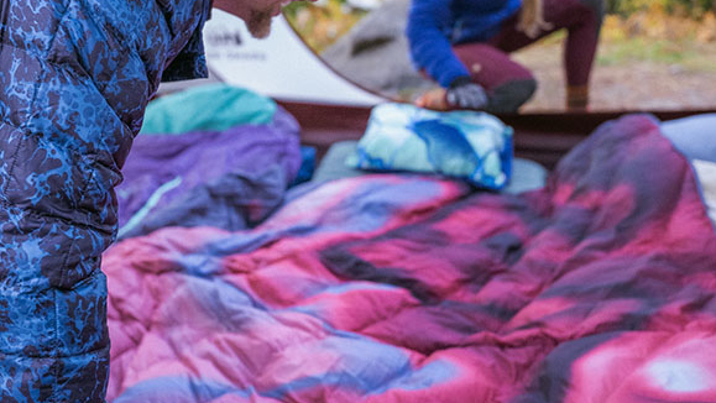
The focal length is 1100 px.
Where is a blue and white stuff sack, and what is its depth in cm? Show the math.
Pixel: (437, 144)
Opposite edges: (362, 135), (511, 153)
Span in the image = √((511 - 362)² + (153 - 135)²) = 150 px
Physical span ≈ 36.1 cm
Distance = focal length · physical span / span in the image = 1100 · 36.1 / 150 = 264.7 cm
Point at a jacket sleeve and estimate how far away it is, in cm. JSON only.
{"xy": [61, 228], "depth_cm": 109.0}
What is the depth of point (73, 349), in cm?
109.7
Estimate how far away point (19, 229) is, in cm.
108.4
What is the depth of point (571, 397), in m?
1.698
